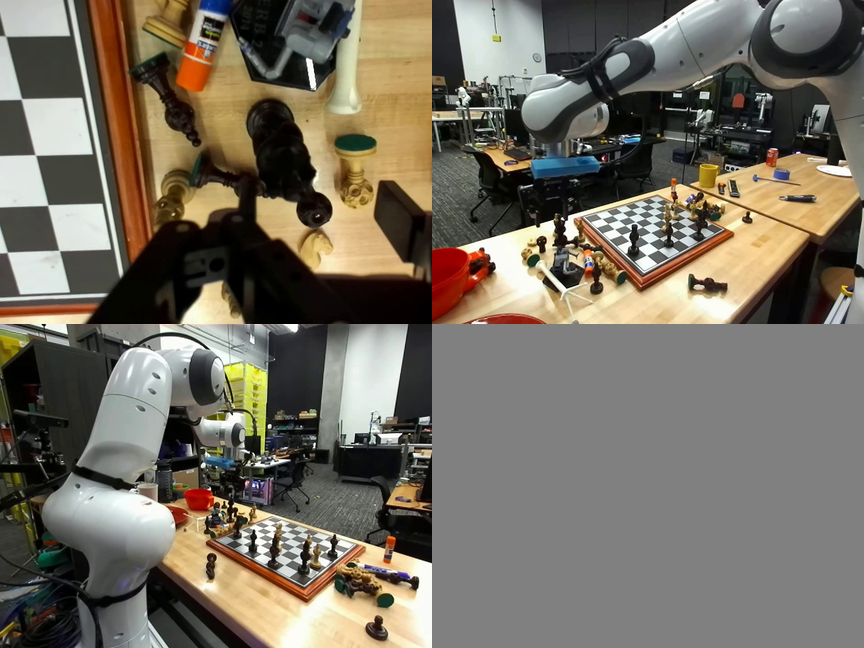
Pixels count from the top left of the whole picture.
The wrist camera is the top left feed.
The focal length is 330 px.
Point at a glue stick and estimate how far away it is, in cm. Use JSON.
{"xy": [203, 50], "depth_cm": 21.5}
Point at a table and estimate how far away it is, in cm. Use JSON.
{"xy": [421, 113], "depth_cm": 25.6}
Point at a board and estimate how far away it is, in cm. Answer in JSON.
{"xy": [120, 135], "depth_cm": 23.2}
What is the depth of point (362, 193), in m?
0.249
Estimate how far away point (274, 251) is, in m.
0.096
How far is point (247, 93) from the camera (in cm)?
24.4
